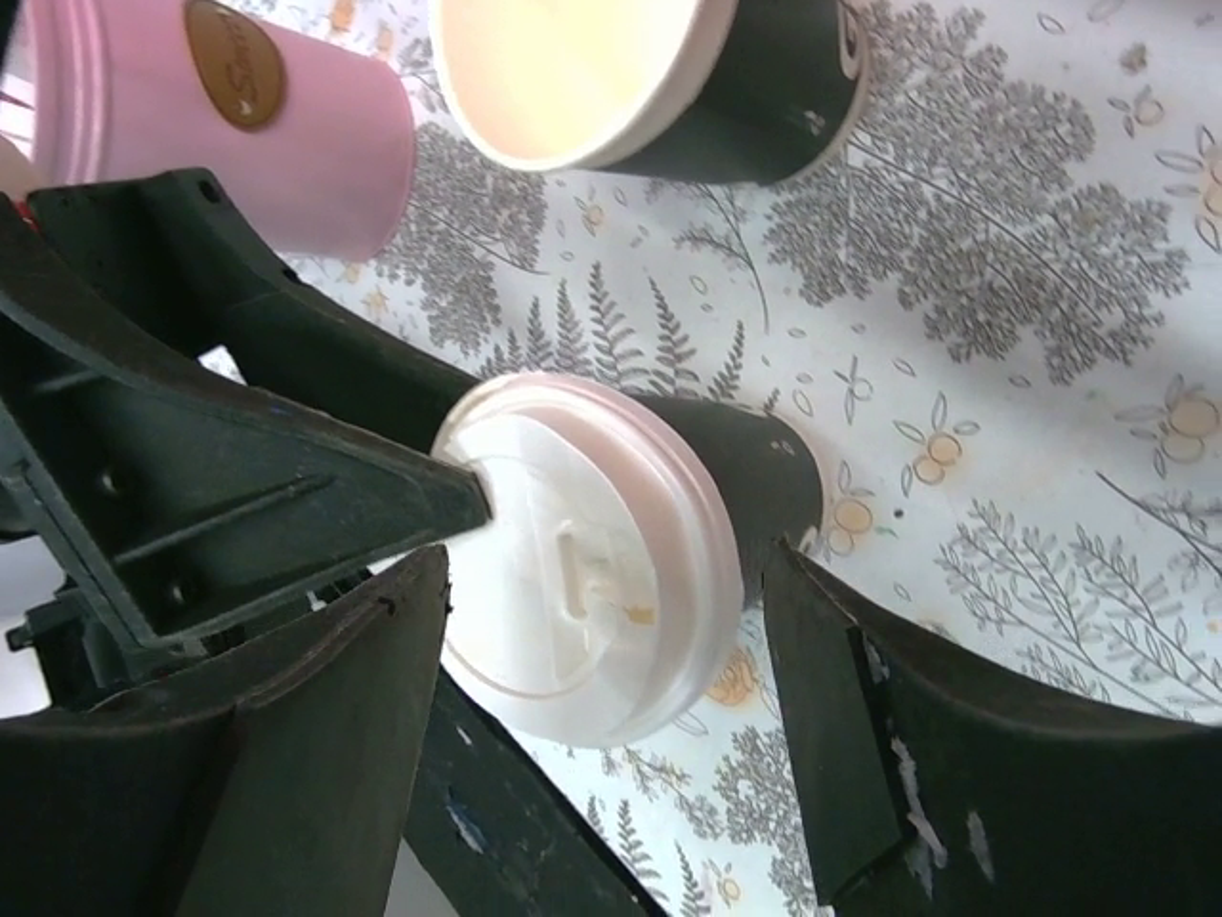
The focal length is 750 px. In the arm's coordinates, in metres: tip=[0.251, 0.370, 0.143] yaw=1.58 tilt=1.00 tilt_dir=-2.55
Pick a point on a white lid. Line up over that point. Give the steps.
White lid: at (596, 597)
Spot straight below the gripper: (623, 558)
Offset right in the image ≈ -0.009 m
Offset up in the image ≈ -0.010 m
Image right, in the arm's axes = (cos(yaw), sin(yaw)) = (cos(1.58), sin(1.58)) = (-0.009, 1.000)
Image up, in the arm's axes = (-sin(yaw), cos(yaw)) = (-1.000, -0.009)
Move = offset right × image right + offset up × image up = -0.009 × (-0.009, 1.000) + (-0.010) × (-1.000, -0.009) = (0.010, -0.009) m
New position = tip + move = (0.251, 0.370) + (0.010, -0.009) = (0.261, 0.361) m
Length of the move = √(0.010² + (-0.009)²) = 0.013 m
Already lined up (within 0.02 m)? 0.013 < 0.02, so yes
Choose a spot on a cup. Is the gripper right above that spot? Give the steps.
Cup: at (684, 90)
Spot straight below the gripper: (623, 558)
Offset right in the image ≈ 0.002 m
Offset up in the image ≈ 0.097 m
Image right, in the arm's axes = (cos(yaw), sin(yaw)) = (cos(1.58), sin(1.58)) = (-0.009, 1.000)
Image up, in the arm's axes = (-sin(yaw), cos(yaw)) = (-1.000, -0.009)
Move = offset right × image right + offset up × image up = 0.002 × (-0.009, 1.000) + 0.097 × (-1.000, -0.009) = (-0.097, 0.001) m
New position = tip + move = (0.251, 0.370) + (-0.097, 0.001) = (0.154, 0.371) m
Length of the move = √((-0.097)² + 0.001²) = 0.097 m
Lined up (within 0.02 m)? 0.097 ≥ 0.02, so no
